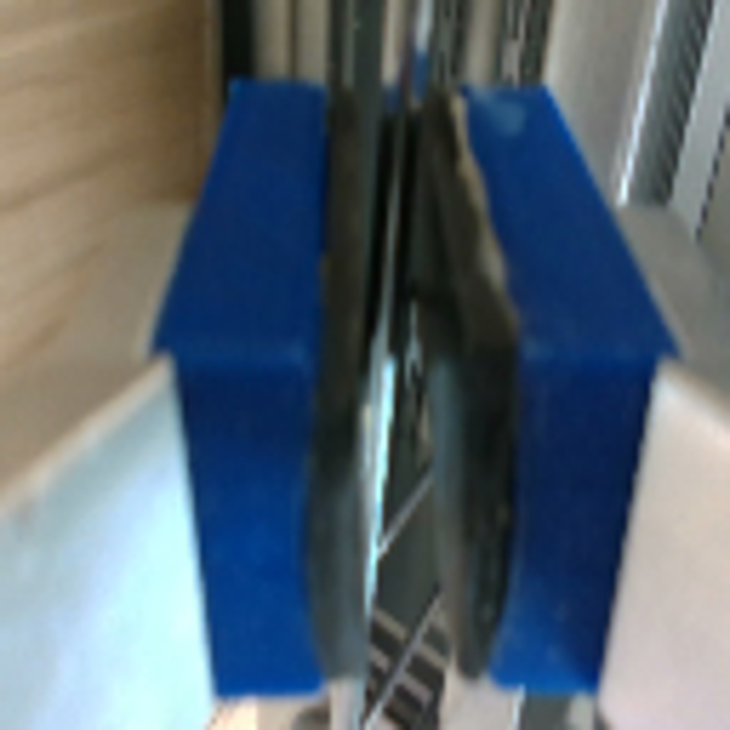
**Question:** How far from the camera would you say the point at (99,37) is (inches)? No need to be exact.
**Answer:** 6 in

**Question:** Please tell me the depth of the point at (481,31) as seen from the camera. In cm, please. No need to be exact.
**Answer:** 27 cm

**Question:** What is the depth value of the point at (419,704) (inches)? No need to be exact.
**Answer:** 9 in

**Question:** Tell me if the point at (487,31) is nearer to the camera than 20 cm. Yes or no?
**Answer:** No

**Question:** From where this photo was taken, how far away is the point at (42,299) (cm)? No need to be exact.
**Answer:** 16 cm

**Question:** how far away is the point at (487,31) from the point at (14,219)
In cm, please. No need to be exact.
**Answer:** 18 cm

